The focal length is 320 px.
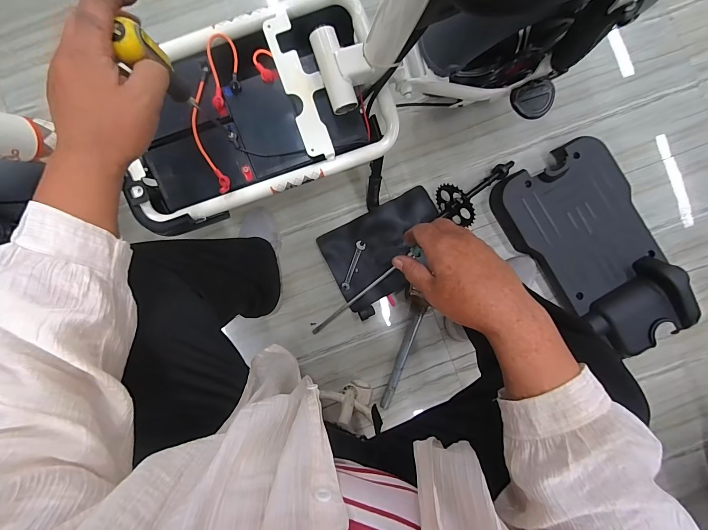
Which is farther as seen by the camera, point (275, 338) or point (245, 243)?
point (275, 338)

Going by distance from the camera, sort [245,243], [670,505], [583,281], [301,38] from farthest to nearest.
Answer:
[583,281] → [245,243] → [301,38] → [670,505]

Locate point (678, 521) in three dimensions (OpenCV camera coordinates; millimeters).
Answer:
(232, 184, 232)

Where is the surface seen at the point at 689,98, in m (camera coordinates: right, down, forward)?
(0.830, -0.413, 0.800)

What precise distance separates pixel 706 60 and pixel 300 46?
1.01 meters

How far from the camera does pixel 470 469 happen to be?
28.3cm

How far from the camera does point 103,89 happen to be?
0.24 m

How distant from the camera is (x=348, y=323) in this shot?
30.32 inches

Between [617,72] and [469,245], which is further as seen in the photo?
[617,72]

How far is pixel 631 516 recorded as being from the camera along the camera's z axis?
23.0 centimetres

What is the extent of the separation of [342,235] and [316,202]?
0.10 m

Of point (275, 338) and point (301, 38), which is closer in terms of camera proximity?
point (301, 38)

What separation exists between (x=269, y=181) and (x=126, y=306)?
31.9cm

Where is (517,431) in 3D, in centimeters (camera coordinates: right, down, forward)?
(13.6, 13.8, 26.8)

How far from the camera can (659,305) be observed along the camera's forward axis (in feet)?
2.29

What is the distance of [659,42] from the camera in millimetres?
798

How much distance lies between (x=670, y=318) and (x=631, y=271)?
0.12 metres

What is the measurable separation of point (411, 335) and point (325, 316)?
20.5 centimetres

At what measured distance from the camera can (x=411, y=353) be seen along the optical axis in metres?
0.77

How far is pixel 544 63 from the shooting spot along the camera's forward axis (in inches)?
21.71

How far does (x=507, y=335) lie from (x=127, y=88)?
0.35 m

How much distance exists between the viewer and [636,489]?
0.748 ft

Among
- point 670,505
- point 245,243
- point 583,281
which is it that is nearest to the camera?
point 670,505
